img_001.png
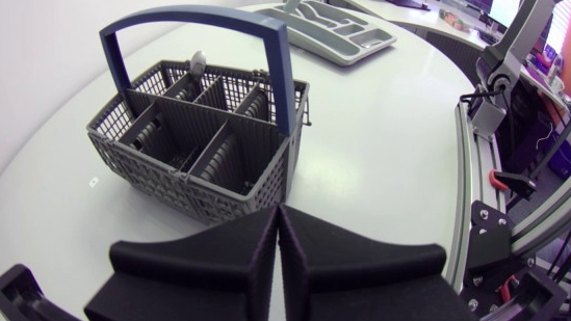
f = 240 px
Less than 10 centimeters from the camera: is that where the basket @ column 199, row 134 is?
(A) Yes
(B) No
(B)
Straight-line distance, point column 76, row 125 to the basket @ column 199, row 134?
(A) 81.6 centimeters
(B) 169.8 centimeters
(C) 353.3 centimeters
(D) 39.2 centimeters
(D)
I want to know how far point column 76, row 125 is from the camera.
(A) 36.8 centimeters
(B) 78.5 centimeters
(A)
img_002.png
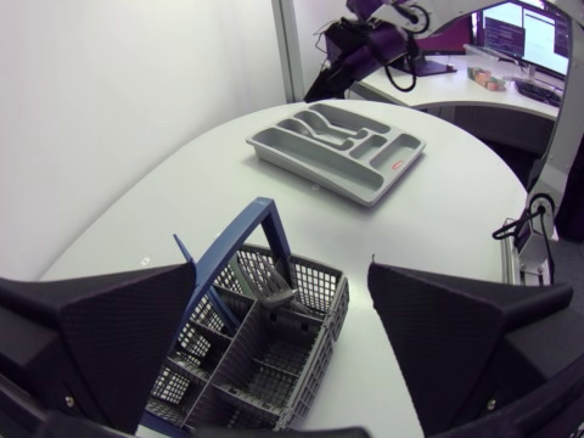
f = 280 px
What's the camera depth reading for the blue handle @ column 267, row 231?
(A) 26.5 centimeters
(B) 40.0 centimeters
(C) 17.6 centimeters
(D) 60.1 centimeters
(A)
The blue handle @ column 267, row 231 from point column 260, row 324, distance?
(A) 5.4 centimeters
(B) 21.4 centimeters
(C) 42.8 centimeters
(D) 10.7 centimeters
(D)
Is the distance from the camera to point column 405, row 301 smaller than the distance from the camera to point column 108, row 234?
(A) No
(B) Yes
(B)
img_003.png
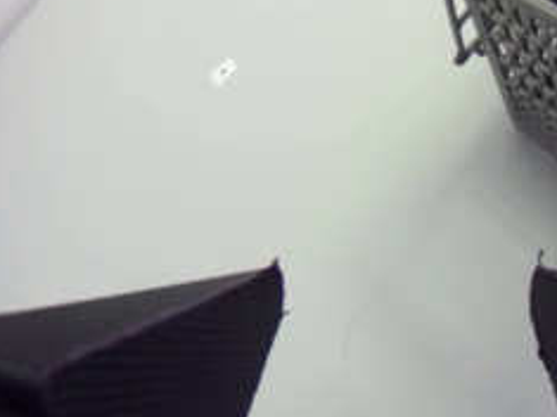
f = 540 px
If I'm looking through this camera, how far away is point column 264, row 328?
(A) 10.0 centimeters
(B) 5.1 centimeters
(A)
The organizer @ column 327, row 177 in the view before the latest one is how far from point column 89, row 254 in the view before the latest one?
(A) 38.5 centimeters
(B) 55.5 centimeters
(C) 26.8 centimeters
(B)
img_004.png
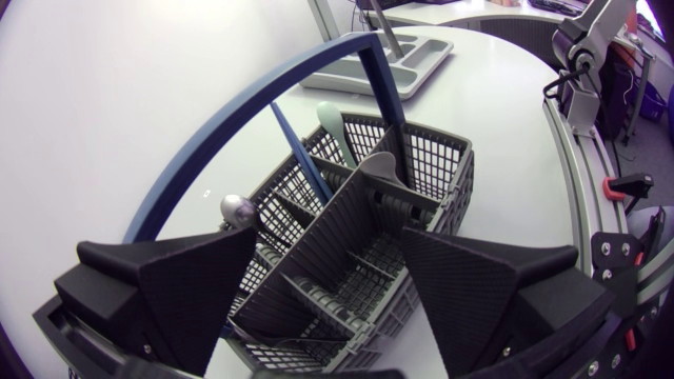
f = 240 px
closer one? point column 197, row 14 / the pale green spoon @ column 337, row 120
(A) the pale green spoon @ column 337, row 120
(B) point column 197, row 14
(A)
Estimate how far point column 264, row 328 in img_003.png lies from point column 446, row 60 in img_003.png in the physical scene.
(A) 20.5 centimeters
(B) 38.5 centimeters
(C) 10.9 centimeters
(A)
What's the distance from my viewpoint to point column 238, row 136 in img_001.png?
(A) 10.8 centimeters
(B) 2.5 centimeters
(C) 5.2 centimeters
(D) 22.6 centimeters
(D)
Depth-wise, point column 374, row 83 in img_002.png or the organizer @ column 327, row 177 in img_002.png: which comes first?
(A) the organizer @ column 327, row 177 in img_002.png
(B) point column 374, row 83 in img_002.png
(A)
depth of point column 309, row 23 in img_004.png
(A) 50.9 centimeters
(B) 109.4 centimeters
(B)
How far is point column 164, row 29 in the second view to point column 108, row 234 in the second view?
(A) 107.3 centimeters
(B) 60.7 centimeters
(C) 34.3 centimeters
(B)
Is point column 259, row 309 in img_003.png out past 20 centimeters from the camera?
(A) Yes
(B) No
(B)
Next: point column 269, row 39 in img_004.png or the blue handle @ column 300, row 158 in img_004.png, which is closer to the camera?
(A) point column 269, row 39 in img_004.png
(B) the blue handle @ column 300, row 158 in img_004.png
(B)
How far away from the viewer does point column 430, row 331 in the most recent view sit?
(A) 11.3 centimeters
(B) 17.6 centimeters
(B)
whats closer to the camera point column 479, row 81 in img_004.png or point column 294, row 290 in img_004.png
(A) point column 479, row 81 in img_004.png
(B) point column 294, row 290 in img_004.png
(B)
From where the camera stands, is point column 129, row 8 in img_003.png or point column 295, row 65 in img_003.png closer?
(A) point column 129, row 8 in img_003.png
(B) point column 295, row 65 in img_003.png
(B)
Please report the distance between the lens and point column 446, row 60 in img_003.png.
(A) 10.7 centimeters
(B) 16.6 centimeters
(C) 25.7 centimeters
(C)
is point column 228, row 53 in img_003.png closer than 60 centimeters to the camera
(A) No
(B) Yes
(B)
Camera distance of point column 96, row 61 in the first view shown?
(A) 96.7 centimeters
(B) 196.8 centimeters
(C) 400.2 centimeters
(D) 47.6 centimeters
(D)
